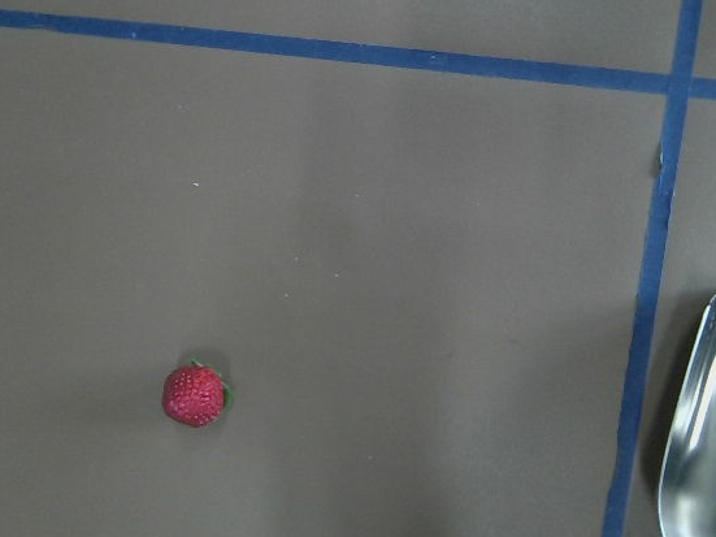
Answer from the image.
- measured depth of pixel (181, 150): 326 mm.
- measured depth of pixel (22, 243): 342 mm.
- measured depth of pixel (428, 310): 309 mm.
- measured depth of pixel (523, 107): 298 mm.
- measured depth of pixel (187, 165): 326 mm.
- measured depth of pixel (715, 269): 287 mm.
